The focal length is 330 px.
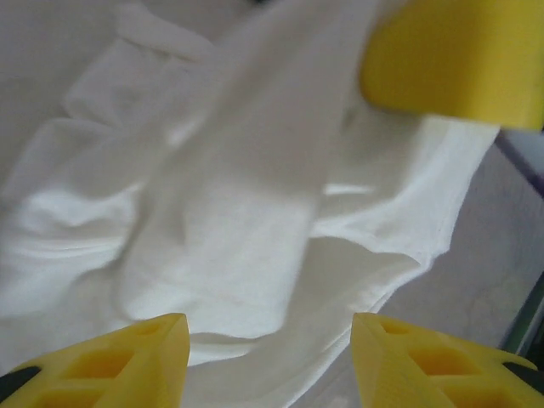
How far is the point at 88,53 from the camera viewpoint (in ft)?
1.018

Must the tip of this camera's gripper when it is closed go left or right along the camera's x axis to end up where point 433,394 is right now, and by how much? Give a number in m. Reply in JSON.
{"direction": "right", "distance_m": 0.027}

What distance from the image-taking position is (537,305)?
0.393 m

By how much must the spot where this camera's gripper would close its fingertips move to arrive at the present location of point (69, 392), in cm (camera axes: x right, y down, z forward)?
(-3.6, -0.2, -3.4)

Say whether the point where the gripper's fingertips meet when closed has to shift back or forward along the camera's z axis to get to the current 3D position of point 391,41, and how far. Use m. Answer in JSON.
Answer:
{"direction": "back", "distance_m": 0.021}

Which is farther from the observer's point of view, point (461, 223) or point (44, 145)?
point (461, 223)

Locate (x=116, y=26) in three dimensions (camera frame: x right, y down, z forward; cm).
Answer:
(-15.5, -18.3, 33.8)

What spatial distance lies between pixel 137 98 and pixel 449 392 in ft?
1.055

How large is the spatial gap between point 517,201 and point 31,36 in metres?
0.626

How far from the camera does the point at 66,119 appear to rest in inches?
10.64

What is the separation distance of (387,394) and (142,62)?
35.1 cm

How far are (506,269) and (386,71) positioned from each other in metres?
0.434

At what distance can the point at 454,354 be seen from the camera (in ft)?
0.228

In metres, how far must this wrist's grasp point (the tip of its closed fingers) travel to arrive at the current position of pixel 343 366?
0.207

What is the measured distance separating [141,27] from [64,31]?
0.245ft

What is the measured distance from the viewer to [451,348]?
0.070 meters

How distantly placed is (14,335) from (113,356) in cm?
17.6

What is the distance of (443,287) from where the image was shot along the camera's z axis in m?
0.348

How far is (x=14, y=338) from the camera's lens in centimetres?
19.5

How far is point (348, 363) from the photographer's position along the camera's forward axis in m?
0.269

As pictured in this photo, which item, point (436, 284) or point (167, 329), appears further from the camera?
point (436, 284)

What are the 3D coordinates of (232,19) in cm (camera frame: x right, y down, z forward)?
(-4.4, -23.3, 41.7)

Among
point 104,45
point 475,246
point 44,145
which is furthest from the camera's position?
point 475,246

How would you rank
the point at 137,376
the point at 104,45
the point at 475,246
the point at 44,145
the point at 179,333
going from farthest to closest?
1. the point at 475,246
2. the point at 104,45
3. the point at 44,145
4. the point at 179,333
5. the point at 137,376

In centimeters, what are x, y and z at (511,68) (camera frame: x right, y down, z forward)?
(4.7, -2.6, 6.4)

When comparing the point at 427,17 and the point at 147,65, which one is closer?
the point at 427,17

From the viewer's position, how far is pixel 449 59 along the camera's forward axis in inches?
2.65
